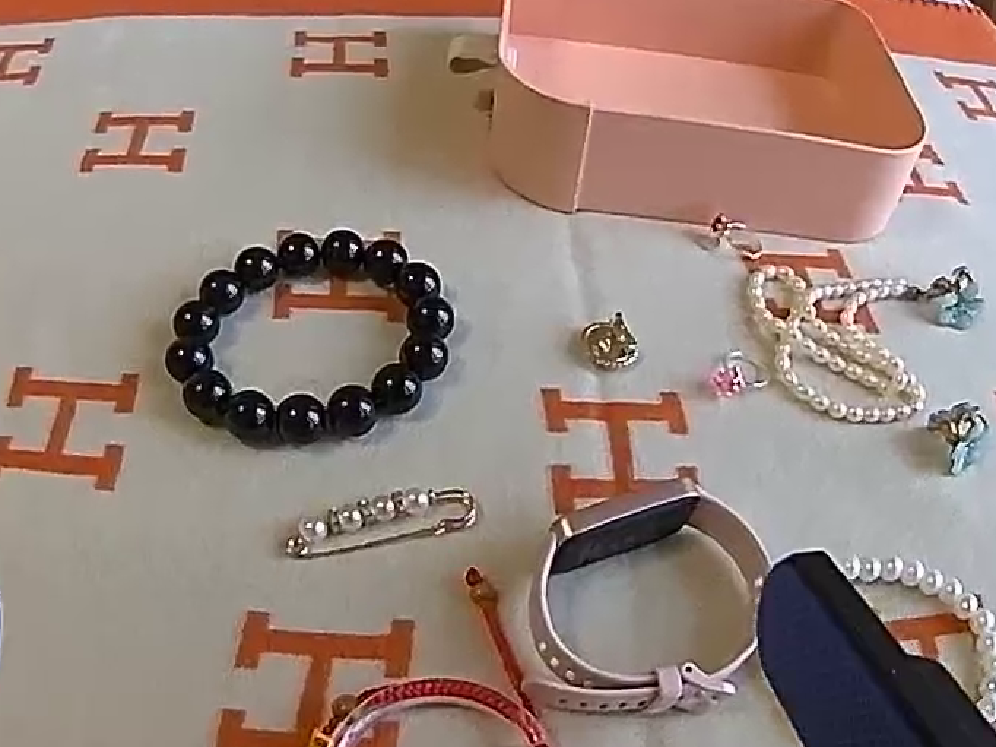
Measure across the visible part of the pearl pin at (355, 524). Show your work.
Physical size: about 5.7 cm
Endpoints: (287, 537), (476, 502)
Size in pixels = sqrt((476 - 287)^2 + (537 - 502)^2) = 192 px
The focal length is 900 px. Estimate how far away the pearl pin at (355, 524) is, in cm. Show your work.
Depth = focal length * physical size / size in pixels = 900 * 5.7 / 192 = 26.7 cm
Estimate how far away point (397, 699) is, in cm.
22.2
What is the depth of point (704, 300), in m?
0.32
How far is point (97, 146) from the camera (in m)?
0.39
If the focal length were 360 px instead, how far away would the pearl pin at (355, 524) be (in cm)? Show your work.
Depth = focal length * physical size / size in pixels = 360 * 5.7 / 192 = 10.7 cm
